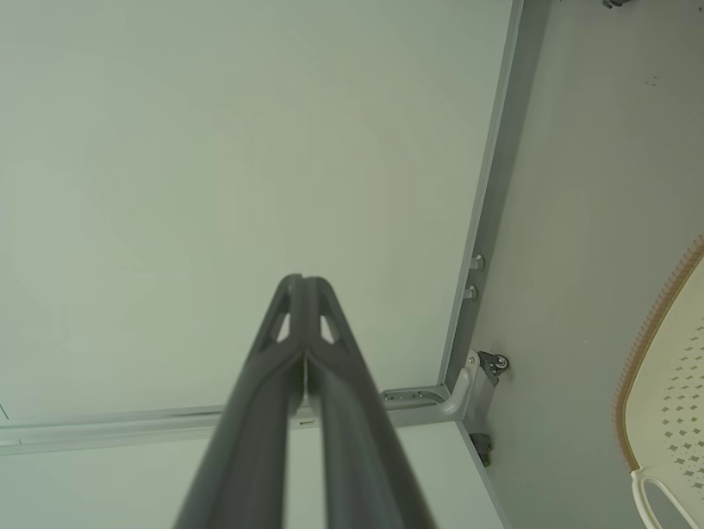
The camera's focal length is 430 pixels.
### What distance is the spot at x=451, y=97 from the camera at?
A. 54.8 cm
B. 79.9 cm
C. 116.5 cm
B. 79.9 cm

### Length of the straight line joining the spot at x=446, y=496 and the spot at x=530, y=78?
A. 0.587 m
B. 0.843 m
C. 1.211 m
B. 0.843 m

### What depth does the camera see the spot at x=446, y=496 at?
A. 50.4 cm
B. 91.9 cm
B. 91.9 cm

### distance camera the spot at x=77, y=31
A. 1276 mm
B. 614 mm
B. 614 mm

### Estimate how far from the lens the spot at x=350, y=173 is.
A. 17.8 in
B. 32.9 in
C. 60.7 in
B. 32.9 in

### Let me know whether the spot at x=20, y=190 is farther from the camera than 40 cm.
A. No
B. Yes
B. Yes

